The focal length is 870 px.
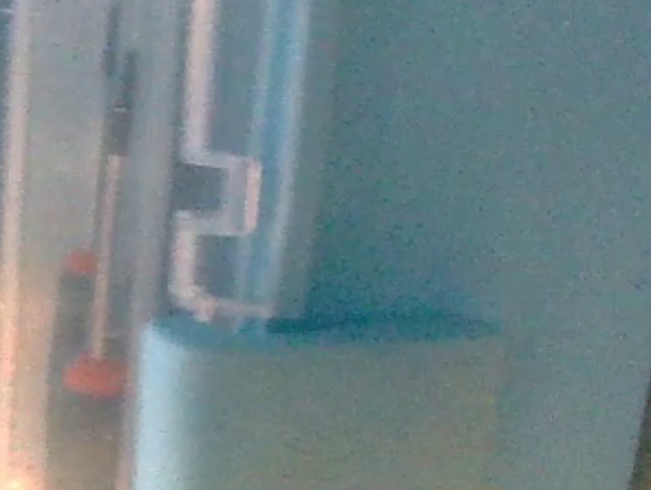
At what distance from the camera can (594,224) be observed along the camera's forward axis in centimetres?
12.9

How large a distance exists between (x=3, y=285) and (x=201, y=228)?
0.027m

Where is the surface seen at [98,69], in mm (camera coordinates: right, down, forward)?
(-27, -21, 99)

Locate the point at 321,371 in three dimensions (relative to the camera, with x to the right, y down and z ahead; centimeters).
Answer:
(-0.1, 1.5, 10.3)

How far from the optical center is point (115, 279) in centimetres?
10.4

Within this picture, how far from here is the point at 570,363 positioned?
133 millimetres

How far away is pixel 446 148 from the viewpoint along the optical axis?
11.3cm

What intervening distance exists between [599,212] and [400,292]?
3.5 centimetres

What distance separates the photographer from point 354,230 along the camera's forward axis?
0.108 metres

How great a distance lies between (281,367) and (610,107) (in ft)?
0.202

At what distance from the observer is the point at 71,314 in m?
0.105

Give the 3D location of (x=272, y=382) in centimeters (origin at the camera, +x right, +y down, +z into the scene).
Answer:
(-0.6, 1.6, 9.9)

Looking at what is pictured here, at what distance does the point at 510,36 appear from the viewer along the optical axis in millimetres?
114

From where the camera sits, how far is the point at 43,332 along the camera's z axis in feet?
0.347

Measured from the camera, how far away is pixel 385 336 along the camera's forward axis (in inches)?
4.22
